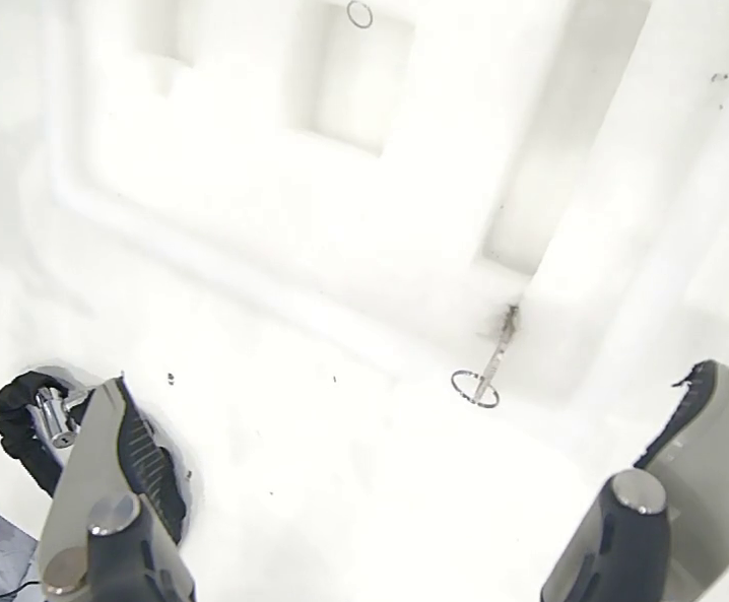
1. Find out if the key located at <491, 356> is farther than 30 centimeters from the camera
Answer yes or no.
No.
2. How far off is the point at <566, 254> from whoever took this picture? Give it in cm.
17.2
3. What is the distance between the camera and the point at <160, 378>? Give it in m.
0.344
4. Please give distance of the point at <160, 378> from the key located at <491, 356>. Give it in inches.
9.8
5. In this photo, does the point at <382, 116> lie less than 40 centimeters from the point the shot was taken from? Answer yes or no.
Yes.
